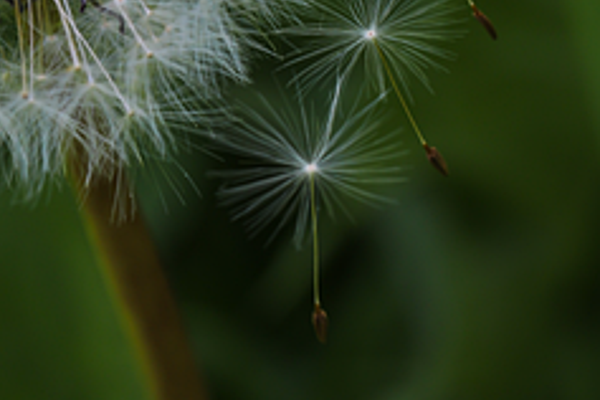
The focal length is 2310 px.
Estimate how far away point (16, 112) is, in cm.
12.0
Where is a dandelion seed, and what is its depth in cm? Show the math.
Position in the image: (307, 170)
Endpoints: (315, 332), (343, 82)
Size in the image = sqrt((343 - 315)^2 + (332 - 82)^2) = 252 px
Real size: about 1.3 cm
Distance = focal length * real size / size in the image = 2310 * 1.3 / 252 = 11.9 cm
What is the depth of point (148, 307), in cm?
11.2
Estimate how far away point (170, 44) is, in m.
0.122
